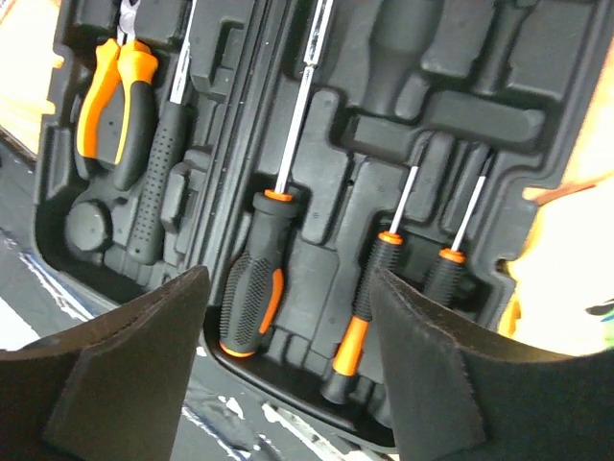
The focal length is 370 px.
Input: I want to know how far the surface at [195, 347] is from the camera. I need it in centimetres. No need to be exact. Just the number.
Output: 13
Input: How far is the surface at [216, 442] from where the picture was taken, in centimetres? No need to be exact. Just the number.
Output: 26
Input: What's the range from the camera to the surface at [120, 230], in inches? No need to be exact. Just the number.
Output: 10
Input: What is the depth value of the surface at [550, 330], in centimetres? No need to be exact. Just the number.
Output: 18
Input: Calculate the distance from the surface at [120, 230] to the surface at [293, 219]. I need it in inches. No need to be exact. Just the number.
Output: 5
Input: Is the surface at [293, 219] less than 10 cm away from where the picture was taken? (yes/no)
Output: no
